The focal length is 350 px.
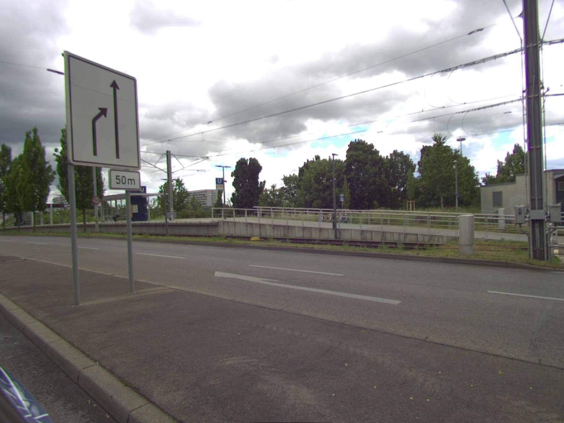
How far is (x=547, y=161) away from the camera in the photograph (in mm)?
9166

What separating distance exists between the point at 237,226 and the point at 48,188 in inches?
891

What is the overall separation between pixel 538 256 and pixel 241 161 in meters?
53.8

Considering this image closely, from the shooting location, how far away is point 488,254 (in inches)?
409

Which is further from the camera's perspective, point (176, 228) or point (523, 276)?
point (176, 228)

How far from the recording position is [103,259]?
39.1ft

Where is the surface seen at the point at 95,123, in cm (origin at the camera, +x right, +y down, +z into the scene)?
(-293, -135, 562)

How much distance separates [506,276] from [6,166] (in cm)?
5058

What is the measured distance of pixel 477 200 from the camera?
36864 mm

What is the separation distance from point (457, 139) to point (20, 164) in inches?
2483

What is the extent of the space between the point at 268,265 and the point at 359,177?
36242mm

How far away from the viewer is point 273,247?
13753mm

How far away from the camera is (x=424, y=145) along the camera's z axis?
45.3m

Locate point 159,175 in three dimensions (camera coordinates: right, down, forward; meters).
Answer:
(-2.21, -0.64, 6.43)

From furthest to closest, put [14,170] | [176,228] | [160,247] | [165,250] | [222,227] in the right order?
[14,170]
[176,228]
[222,227]
[160,247]
[165,250]

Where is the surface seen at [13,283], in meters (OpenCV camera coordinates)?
(-5.14, 1.35, 6.89)

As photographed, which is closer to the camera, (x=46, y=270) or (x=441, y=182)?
(x=46, y=270)

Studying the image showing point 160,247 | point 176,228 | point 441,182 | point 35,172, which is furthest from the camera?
point 35,172

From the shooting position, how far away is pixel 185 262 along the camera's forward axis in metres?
10.9

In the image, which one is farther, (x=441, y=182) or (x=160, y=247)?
(x=441, y=182)

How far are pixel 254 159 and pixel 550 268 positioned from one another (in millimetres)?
54026

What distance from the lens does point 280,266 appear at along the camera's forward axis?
9629mm

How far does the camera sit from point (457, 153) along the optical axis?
3130 cm
